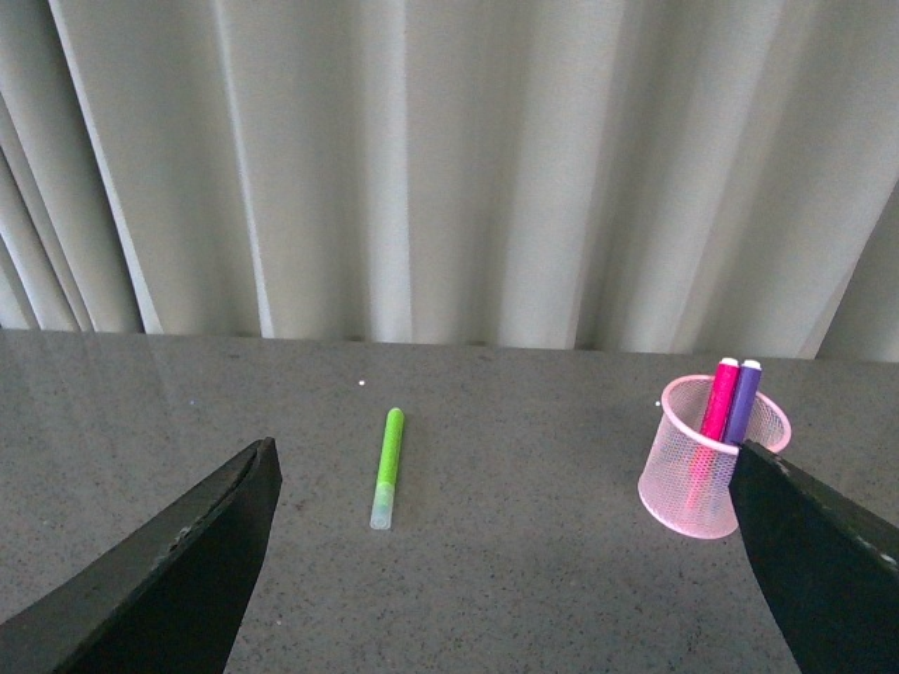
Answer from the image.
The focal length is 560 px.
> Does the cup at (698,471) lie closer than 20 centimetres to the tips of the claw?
no
